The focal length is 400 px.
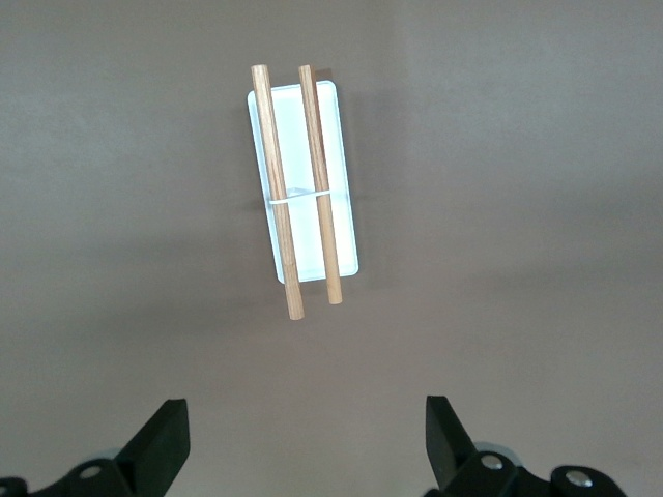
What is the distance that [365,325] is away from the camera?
21.51 inches

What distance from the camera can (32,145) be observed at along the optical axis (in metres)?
0.484

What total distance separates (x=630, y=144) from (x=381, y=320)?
0.387 meters

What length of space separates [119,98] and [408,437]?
0.594 m

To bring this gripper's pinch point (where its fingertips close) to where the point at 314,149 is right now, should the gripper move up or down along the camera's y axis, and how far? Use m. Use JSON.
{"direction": "up", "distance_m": 0.165}

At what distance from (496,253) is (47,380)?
2.091 ft

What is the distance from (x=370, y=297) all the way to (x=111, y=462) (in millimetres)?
442

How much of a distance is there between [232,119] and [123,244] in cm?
21.3

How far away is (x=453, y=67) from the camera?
1.568 ft

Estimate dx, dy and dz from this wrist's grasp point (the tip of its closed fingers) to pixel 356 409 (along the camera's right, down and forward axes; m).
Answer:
(0.042, 0.162, 0.410)

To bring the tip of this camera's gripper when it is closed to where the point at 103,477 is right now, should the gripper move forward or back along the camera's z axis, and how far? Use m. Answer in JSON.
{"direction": "back", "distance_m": 0.063}

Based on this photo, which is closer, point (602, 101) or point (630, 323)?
point (602, 101)

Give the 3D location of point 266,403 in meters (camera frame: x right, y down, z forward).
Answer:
(-0.096, 0.213, 0.568)

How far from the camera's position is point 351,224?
1.666 feet

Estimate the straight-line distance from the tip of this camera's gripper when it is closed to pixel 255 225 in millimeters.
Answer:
372

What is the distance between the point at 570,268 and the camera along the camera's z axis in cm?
53.6

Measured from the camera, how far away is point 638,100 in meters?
0.491

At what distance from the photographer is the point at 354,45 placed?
0.469m

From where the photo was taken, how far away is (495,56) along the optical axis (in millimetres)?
476

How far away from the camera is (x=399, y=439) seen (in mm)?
587

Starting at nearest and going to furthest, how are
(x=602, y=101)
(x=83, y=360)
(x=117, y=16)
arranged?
(x=117, y=16), (x=602, y=101), (x=83, y=360)

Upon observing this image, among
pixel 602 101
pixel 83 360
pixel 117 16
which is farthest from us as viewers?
pixel 83 360

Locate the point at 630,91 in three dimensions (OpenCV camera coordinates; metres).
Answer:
(0.363, -0.198, 0.489)

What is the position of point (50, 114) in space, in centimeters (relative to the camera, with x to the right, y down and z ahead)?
(-34.1, -16.6, 47.7)

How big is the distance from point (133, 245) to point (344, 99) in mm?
324

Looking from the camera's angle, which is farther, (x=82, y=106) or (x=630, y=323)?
(x=630, y=323)

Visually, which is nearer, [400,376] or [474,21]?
[474,21]
